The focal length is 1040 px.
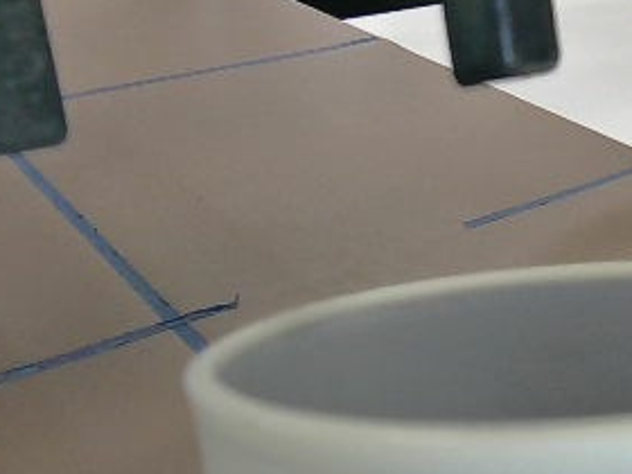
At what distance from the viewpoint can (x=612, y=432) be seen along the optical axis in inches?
3.65

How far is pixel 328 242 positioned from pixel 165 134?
242 mm

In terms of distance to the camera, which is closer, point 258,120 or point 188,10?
point 258,120

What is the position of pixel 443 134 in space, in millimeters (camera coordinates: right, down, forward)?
(104, -84, 852)

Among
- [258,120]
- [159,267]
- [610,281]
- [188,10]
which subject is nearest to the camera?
[610,281]

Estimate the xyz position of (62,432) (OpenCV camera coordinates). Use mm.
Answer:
(-120, 94, 525)

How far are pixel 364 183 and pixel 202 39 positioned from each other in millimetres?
413

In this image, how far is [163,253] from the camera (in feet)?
2.253

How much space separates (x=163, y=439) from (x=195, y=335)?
9.3 centimetres

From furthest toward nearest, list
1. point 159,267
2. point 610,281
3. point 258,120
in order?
point 258,120, point 159,267, point 610,281

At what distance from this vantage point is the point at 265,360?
0.147 m

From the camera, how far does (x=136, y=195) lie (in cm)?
77.1

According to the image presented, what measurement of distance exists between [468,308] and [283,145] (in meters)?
0.691

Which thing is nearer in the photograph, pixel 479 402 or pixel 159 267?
pixel 479 402

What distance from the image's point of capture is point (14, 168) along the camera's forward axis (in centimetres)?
82.3

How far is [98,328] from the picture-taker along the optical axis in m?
0.609

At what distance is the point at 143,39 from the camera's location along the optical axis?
112.1 cm

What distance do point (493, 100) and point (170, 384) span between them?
18.68 inches

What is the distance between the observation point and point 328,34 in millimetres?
1125

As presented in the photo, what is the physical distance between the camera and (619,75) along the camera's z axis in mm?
1280

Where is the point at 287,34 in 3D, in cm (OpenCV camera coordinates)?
(-2.9, -21.5, 112.8)

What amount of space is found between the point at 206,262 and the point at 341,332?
1.717 feet
